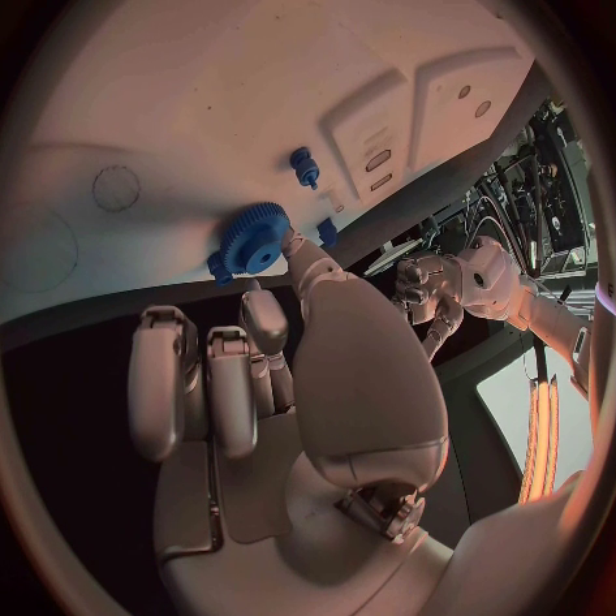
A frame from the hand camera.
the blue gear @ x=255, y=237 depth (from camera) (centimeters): 12.2
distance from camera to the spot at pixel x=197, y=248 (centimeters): 11.5
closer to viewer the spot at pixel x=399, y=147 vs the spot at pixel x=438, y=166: spot at pixel x=399, y=147
